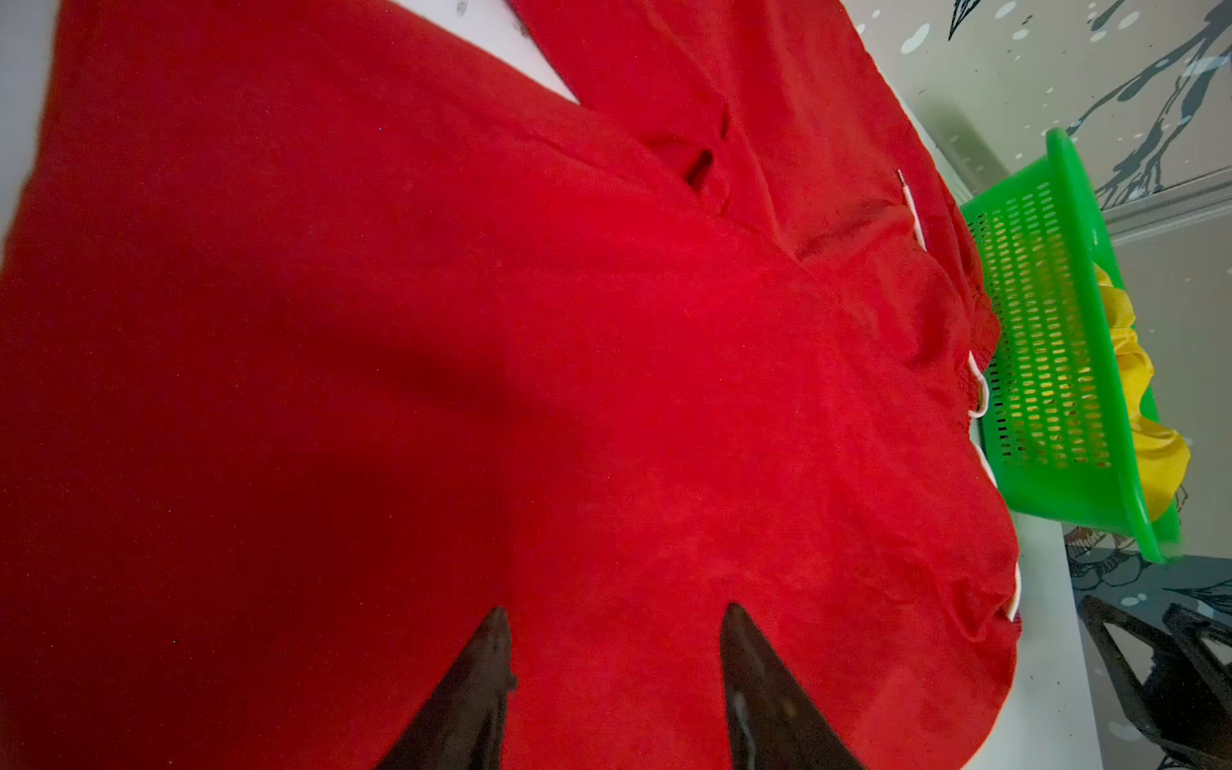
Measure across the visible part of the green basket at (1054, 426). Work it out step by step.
Physical span ≈ 31.0 cm
Opposite edges: (1009, 178), (1092, 527)
Span in the image = √((1092 − 1009)² + (527 − 178)²) = 359 px
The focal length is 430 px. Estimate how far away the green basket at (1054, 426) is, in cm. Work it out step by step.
Distance from the camera = focal length × physical span / span in the image = 430 × 31.0 / 359 = 37.1 cm
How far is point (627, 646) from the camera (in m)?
0.150
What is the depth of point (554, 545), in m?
0.141
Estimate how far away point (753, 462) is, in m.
0.195
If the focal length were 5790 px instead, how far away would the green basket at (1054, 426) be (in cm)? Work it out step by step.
Distance from the camera = focal length × physical span / span in the image = 5790 × 31.0 / 359 = 500.0 cm
